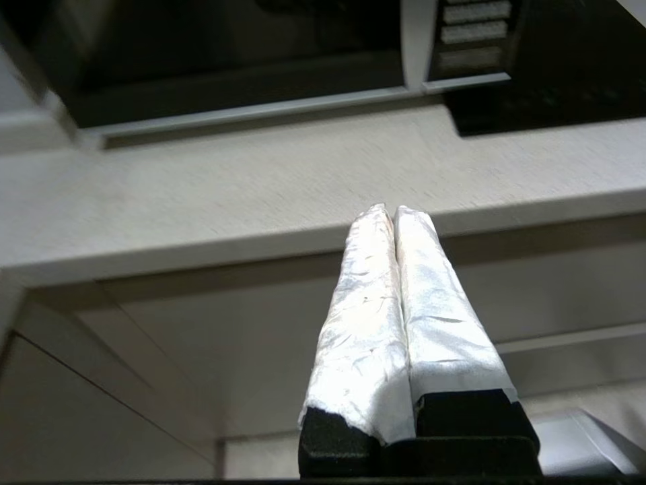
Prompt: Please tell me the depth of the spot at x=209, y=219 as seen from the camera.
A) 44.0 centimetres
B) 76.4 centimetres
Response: A

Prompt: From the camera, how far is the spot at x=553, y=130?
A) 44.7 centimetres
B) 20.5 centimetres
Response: A

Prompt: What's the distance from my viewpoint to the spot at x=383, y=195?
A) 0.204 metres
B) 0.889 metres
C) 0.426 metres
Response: C

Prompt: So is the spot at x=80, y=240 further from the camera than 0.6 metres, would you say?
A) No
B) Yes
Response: A

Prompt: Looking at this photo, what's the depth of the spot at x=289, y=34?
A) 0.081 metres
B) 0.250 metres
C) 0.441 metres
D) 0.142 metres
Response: C

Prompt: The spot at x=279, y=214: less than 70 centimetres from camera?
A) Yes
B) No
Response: A

